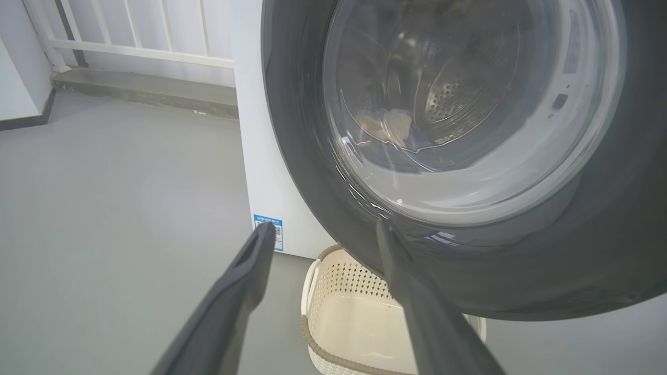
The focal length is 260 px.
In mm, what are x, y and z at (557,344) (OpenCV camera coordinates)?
(465, 326, 516)

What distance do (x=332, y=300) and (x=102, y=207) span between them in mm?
688

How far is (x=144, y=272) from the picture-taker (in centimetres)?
56.3

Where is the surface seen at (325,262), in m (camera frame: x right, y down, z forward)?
(-0.016, 0.144, 0.497)

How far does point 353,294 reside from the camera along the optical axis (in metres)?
0.573

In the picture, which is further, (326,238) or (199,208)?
(199,208)

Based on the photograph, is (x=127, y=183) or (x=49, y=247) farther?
(x=127, y=183)

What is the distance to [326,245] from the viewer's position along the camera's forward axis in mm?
579

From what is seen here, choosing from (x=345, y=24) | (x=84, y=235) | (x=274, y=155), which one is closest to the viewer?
(x=345, y=24)

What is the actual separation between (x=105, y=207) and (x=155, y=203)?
127 mm

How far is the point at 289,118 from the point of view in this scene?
383 mm

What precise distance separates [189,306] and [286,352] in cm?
21.6

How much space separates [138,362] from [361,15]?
0.652 m

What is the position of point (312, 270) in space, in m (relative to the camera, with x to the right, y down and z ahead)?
(-0.038, 0.144, 0.449)

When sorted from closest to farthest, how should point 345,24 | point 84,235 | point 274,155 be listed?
point 345,24 → point 274,155 → point 84,235

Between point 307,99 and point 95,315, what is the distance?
576 mm

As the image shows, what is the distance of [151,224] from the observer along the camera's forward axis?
26.56 inches

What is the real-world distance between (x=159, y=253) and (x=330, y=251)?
0.427m

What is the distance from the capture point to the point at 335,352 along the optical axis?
48.4 centimetres

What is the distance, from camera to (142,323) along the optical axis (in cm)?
47.9

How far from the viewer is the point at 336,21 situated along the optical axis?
1.091 ft

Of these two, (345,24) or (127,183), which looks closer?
(345,24)

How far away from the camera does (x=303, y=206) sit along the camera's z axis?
52.0 cm
